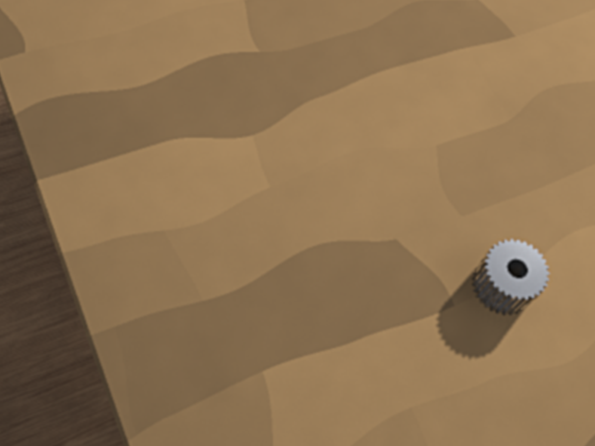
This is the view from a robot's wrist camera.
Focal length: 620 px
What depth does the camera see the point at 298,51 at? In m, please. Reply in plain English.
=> Around 0.344 m.
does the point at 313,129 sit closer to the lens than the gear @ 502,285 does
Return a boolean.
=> false
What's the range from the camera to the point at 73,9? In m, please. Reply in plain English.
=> 0.348 m, roughly.
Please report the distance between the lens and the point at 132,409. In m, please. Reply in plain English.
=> Somewhere near 0.249 m.
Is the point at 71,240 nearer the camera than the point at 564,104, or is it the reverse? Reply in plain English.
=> The point at 71,240 is nearer.
